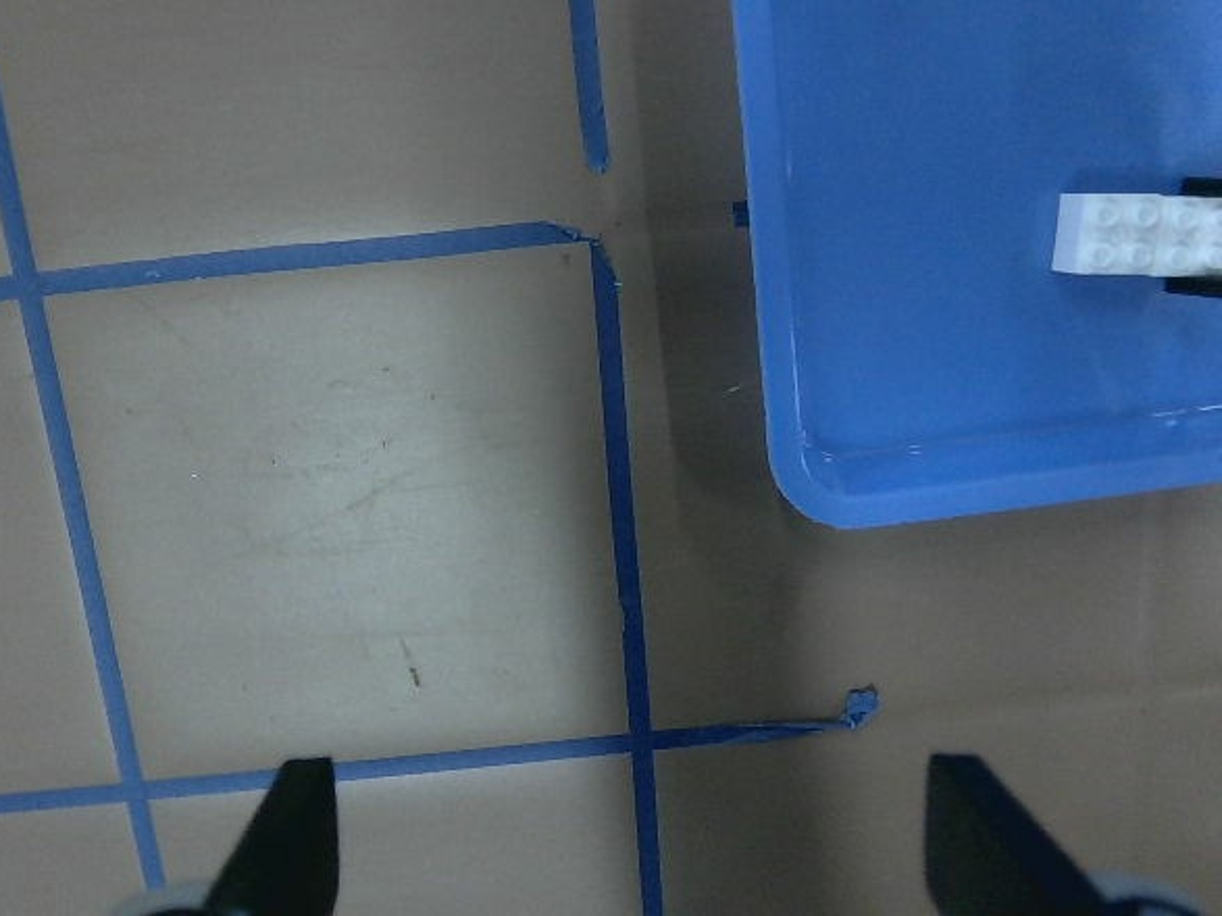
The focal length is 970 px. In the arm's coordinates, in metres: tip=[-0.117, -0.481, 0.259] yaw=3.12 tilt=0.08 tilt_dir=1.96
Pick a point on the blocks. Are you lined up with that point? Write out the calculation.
Blocks: at (1131, 234)
Spot straight below the gripper: (575, 441)
Gap right in the image ~ 0.225 m
Gap up in the image ~ 0.083 m
Image right, in the arm's axes = (cos(yaw), sin(yaw)) = (cos(3.12), sin(3.12)) = (-1.000, 0.022)
Image up, in the arm's axes = (-sin(yaw), cos(yaw)) = (-0.022, -1.000)
Move = gap right * image right + gap up * image up = 0.225 * (-1.000, 0.022) + 0.083 * (-0.022, -1.000) = (-0.227, -0.078) m
New position = tip + move = (-0.117, -0.481) + (-0.227, -0.078) = (-0.344, -0.559) m
Distance to move = sqrt((-0.227)**2 + (-0.078)**2) = 0.240 m
Lined up (within 0.02 m)? 0.240 >= 0.02, so no
